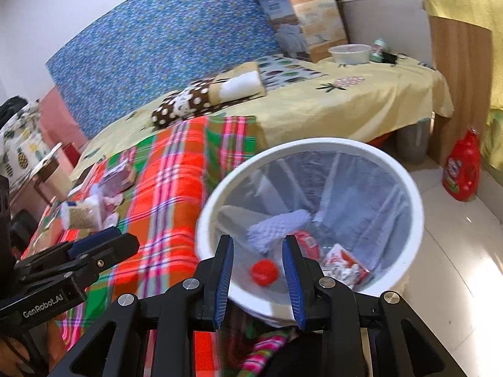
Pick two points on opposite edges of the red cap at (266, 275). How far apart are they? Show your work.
Physical size: about 3.0 cm
Edge pixels: (256, 262), (272, 283)
Size in pixels = sqrt((272 - 256)^2 + (283 - 262)^2) = 26 px
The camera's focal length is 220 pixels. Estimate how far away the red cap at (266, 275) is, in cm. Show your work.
Distance = focal length * physical size / size in pixels = 220 * 3.0 / 26 = 25.4 cm
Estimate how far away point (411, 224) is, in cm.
15.6
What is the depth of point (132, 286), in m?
0.195
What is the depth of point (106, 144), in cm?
101.7
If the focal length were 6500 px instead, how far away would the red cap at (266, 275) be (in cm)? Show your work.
Distance = focal length * physical size / size in pixels = 6500 * 3.0 / 26 = 750.0 cm
